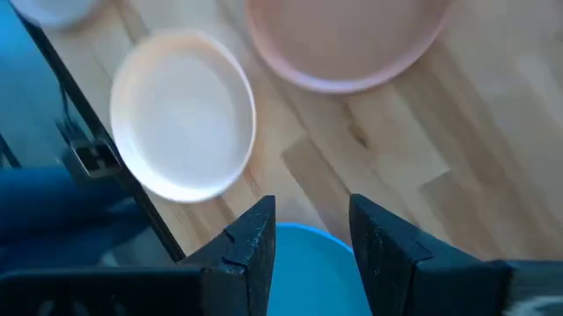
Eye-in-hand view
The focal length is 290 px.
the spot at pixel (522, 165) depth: 24.7 centimetres
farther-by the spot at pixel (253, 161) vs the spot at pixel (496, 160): 6.7 centimetres
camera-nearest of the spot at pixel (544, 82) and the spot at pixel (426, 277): The spot at pixel (426, 277)
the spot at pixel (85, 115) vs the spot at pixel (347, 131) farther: The spot at pixel (85, 115)
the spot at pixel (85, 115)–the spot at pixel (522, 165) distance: 49.5 centimetres
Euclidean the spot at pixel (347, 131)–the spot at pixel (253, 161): 10.7 centimetres
